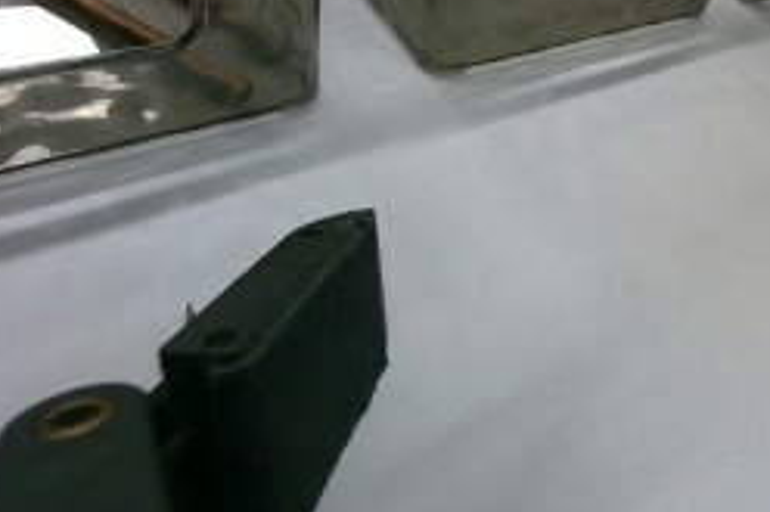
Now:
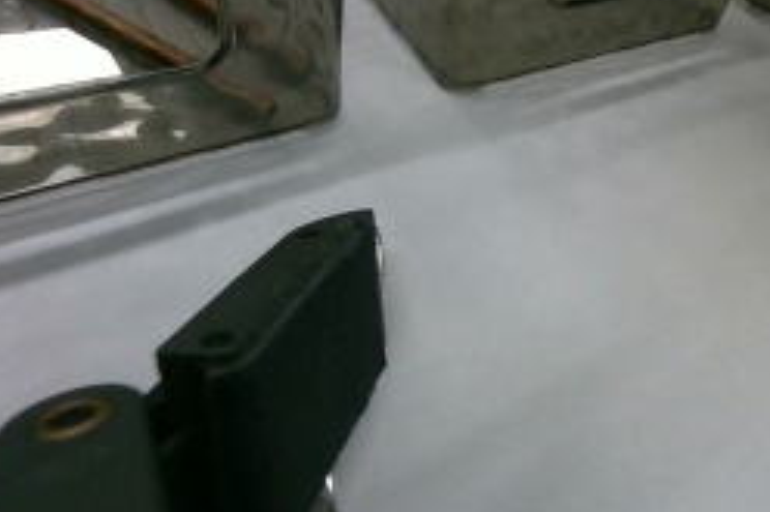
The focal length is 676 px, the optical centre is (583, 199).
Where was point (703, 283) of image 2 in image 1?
[686, 271]
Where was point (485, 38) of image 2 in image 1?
[469, 20]
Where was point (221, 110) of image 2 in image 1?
[195, 90]
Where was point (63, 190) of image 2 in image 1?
[27, 172]
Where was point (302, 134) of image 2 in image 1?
[280, 116]
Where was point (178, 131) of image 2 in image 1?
[150, 112]
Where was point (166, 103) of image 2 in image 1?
[136, 83]
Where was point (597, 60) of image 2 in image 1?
[583, 44]
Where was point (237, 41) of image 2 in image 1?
[210, 19]
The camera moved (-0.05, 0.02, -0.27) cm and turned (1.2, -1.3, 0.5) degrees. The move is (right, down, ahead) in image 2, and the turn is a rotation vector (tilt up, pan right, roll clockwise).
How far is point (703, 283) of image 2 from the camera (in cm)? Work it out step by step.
Match in image 1: (686, 271)
Lens distortion: small
With the camera's turn undone = (686, 271) rotated by (-1.2, 1.3, -0.5) degrees = (703, 285)
Parallax in y = 285 − 283 = 2 px, too small to triangulate
Depth ≈ 21.1 cm
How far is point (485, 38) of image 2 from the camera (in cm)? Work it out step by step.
Match in image 1: (469, 20)
Lens distortion: small
With the camera's turn undone = (469, 20) rotated by (-1.2, 1.3, -0.5) degrees = (484, 37)
Parallax in x = 484 − 485 = -1 px, too small to triangulate
Depth ≈ 23.0 cm
